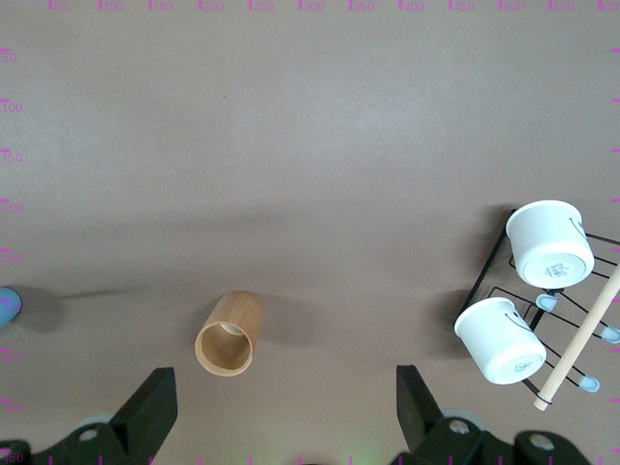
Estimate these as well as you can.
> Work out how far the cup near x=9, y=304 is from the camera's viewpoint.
~586 millimeters
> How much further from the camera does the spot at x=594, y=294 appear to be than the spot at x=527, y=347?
~142 millimeters
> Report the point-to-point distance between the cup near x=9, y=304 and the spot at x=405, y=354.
~653 millimeters
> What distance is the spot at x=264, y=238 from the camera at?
~608 millimeters
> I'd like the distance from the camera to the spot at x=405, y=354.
~656 millimeters
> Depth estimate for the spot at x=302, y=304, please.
~633 millimeters
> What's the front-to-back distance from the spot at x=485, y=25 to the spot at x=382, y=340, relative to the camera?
~106 millimeters
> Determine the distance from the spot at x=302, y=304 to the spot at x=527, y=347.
~335 millimeters
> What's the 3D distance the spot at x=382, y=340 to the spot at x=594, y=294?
~368 millimeters
